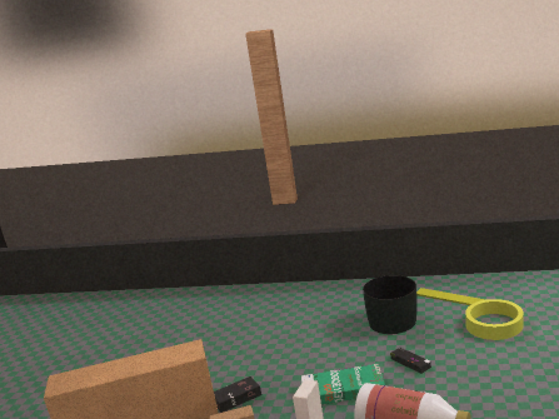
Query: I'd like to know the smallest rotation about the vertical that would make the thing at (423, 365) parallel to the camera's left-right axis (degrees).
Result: 53 deg
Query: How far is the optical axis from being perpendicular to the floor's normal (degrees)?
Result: 19 deg
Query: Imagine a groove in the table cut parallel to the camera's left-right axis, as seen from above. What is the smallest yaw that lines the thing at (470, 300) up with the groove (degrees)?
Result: 39 deg
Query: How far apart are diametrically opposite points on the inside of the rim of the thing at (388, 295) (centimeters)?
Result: 9 centimeters
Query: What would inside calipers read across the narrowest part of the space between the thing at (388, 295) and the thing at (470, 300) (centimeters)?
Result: 6 centimeters
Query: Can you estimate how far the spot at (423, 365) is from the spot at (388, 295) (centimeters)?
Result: 20 centimeters
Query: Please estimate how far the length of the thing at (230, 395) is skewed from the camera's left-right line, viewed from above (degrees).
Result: 27 deg
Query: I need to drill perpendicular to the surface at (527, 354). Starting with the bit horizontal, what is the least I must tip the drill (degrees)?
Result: 90 deg
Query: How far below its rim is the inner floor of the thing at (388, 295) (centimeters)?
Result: 6 centimeters
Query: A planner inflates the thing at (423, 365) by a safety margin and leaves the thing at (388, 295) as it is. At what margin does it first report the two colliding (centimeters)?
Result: 6 centimeters
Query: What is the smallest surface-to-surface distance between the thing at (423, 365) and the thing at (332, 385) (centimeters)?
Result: 4 centimeters
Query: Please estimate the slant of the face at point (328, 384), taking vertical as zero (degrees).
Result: 90 deg
